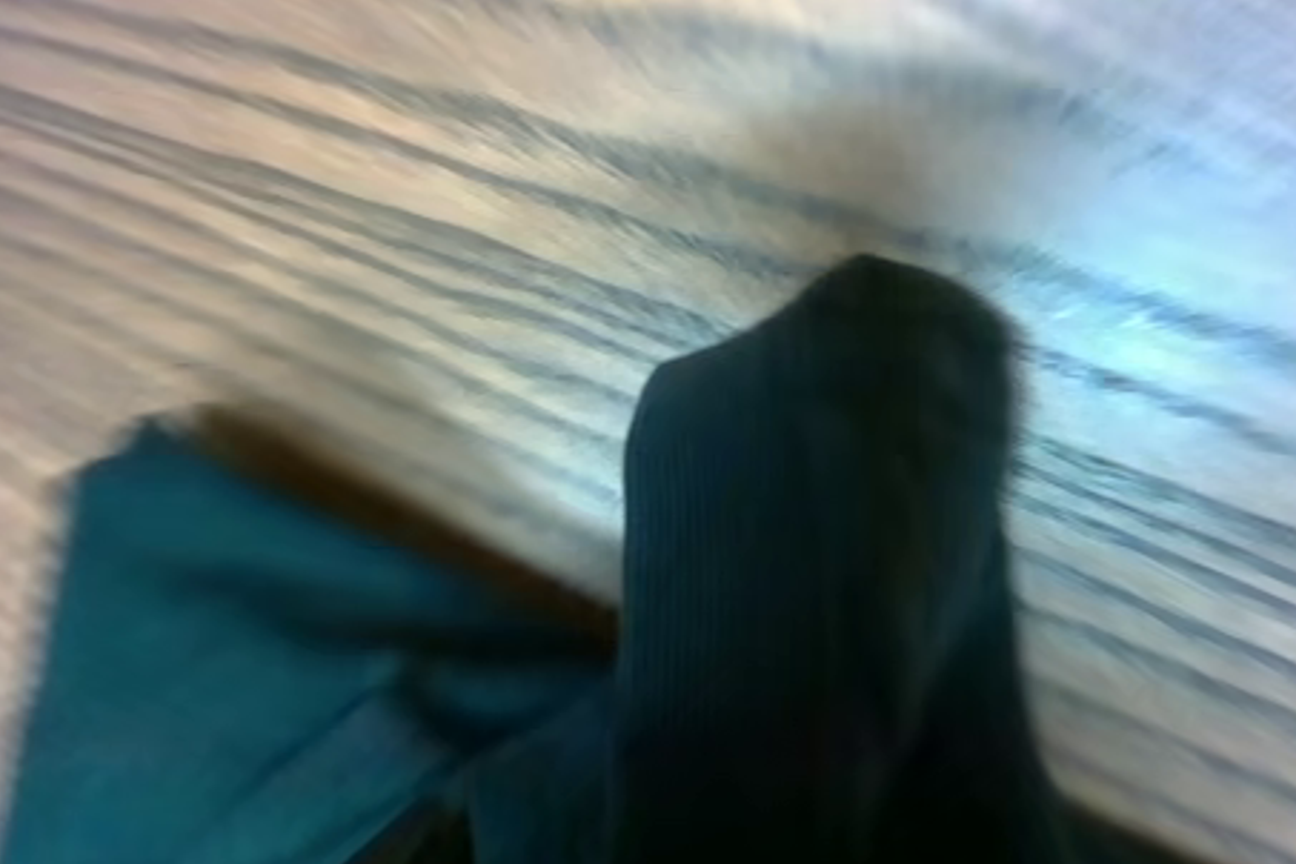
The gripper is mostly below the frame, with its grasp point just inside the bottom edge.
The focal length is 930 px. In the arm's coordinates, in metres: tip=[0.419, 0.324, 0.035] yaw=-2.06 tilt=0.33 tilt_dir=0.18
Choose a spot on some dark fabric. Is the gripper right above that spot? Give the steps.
Dark fabric: at (782, 842)
Where the gripper would land: (662, 784)
Offset right in the image ≈ 0.014 m
Offset up in the image ≈ -0.006 m
Image right, in the arm's axes = (cos(yaw), sin(yaw)) = (cos(-2.06), sin(-2.06)) = (-0.470, -0.883)
Image up, in the arm's axes = (-sin(yaw), cos(yaw)) = (0.883, -0.470)
Move = offset right × image right + offset up × image up = 0.014 × (-0.470, -0.883) + (-0.006) × (0.883, -0.470) = (-0.012, -0.010) m
Target = tip + move = (0.419, 0.324) + (-0.012, -0.010) = (0.407, 0.314) m
Distance to move = √((-0.012)² + (-0.010)²) = 0.016 m
Lined up (within 0.02 m)? 0.016 < 0.02, so yes
